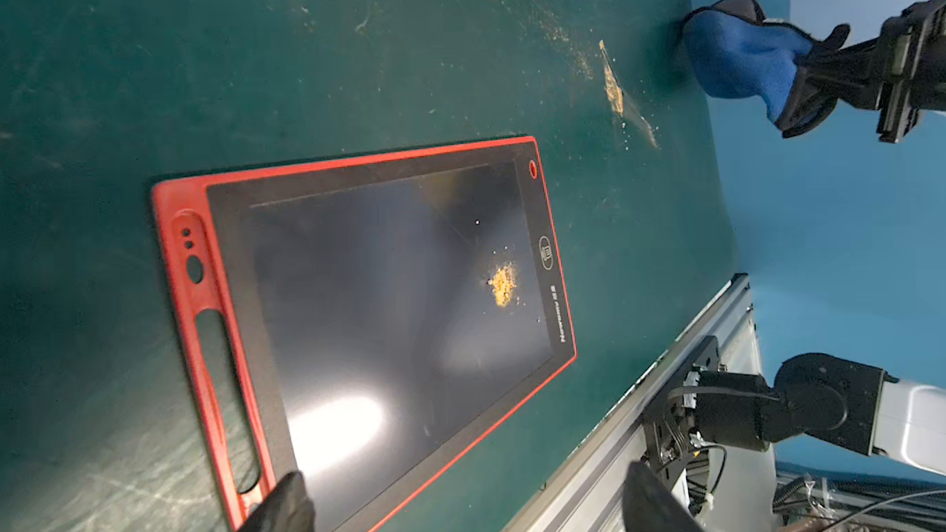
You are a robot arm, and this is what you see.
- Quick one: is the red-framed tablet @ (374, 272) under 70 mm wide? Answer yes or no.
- no
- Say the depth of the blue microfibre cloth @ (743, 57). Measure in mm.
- 480 mm
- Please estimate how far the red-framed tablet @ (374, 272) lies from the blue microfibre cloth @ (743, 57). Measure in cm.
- 46.3 cm
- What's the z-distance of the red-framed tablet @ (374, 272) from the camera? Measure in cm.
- 20.5 cm
